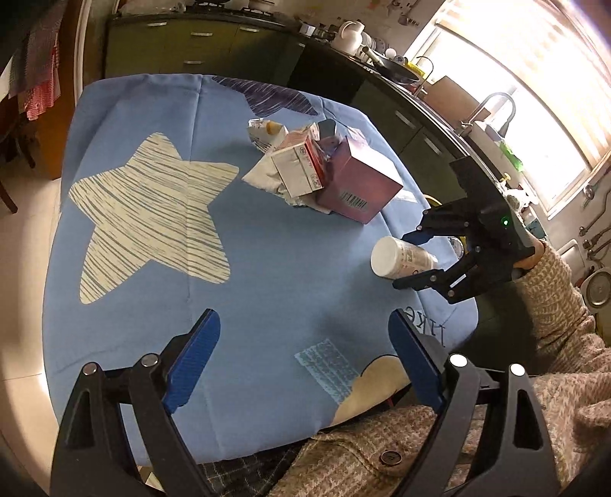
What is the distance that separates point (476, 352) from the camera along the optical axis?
782 millimetres

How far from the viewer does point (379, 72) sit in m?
0.970

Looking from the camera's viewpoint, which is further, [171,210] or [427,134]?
[427,134]

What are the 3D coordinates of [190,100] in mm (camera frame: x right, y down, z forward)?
(-188, -250, 301)

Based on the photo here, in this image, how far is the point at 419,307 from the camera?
10.61 inches

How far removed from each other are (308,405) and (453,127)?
144.6cm

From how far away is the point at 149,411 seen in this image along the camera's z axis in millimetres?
45

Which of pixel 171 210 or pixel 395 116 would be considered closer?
pixel 171 210

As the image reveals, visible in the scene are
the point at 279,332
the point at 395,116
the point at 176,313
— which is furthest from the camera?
the point at 395,116

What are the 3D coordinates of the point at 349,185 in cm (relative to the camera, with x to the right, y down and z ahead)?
(5.1, -7.3, 25.2)

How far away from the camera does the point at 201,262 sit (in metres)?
0.190

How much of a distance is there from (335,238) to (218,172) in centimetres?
15.7

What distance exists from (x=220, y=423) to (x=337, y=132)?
0.303m

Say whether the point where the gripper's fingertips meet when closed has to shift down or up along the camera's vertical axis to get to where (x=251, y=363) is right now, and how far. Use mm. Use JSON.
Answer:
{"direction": "down", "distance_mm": 52}

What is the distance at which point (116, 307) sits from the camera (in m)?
0.137

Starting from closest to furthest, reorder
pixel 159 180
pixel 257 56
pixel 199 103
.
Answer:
pixel 159 180 < pixel 199 103 < pixel 257 56

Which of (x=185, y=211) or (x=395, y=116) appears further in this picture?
(x=395, y=116)

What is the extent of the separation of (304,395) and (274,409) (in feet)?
0.091

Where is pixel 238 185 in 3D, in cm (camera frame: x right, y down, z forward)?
(-7.4, -7.4, 25.1)

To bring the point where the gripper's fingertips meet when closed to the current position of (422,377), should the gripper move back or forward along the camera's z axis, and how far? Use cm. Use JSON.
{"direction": "back", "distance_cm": 5.8}

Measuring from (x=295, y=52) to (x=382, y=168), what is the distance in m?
1.571

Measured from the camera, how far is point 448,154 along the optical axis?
0.729 m

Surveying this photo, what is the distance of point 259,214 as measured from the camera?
0.242 m

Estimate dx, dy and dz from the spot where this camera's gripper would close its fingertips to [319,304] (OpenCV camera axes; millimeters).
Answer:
(15, 15, 85)

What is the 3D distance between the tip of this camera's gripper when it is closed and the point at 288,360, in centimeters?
7.2

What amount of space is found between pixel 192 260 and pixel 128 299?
0.218ft

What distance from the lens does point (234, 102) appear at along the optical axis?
1.129ft
